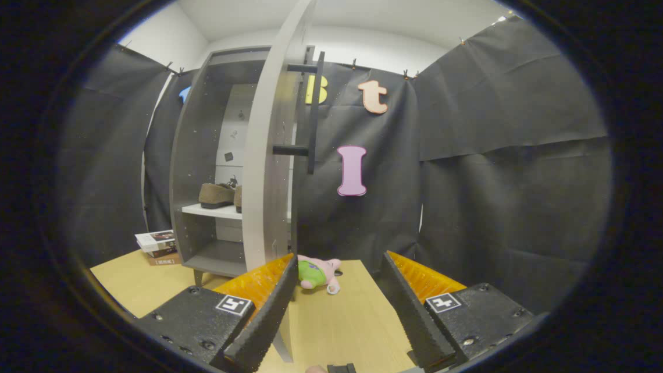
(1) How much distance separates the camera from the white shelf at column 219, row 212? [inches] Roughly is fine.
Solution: 19
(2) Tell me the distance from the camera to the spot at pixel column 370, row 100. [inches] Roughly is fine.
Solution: 40
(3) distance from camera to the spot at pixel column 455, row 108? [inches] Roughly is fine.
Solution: 26
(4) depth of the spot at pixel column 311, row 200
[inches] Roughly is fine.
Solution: 42
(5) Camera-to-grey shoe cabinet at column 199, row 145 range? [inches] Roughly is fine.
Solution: 22
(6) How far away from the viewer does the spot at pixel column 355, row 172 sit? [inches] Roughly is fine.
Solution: 41
